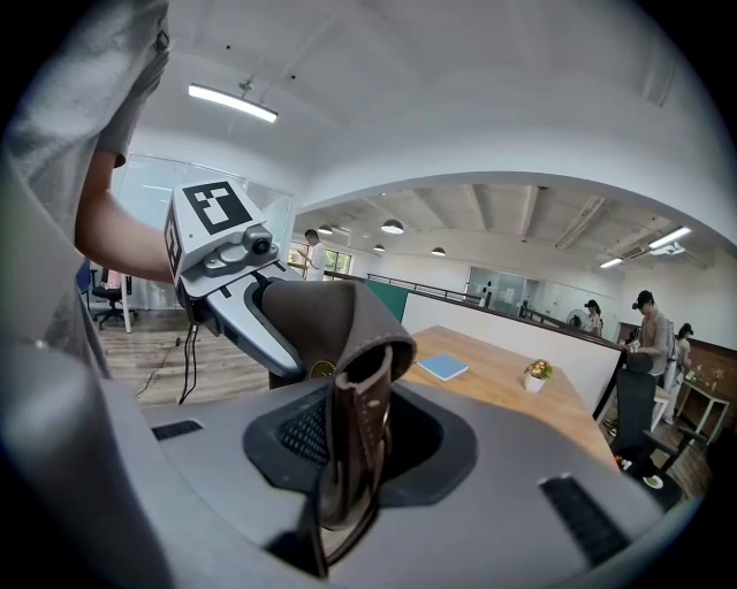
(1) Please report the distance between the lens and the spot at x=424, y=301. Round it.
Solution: 154 cm
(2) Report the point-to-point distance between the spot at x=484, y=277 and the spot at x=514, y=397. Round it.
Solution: 690 cm
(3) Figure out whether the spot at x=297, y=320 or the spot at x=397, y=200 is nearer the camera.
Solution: the spot at x=297, y=320
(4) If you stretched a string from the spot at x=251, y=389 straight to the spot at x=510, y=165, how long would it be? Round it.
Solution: 291 cm
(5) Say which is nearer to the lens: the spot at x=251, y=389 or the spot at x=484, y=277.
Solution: the spot at x=251, y=389
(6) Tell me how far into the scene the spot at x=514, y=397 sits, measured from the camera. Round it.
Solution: 50 cm
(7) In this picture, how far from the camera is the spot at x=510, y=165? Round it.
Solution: 104 cm
